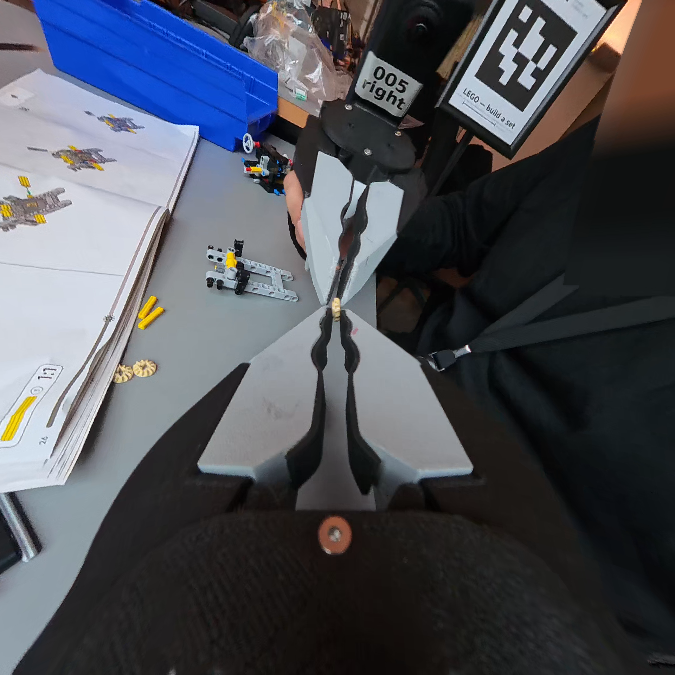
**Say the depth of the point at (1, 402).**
Approx. 14.1 cm

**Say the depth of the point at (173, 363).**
Approx. 19.9 cm

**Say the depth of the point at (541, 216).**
Approx. 28.5 cm

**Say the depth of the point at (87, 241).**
Approx. 22.3 cm

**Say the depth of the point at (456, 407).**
Approx. 7.9 cm

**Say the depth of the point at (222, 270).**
Approx. 26.1 cm

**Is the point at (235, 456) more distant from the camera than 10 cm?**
No

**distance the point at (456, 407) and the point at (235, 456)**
Approx. 5.9 cm

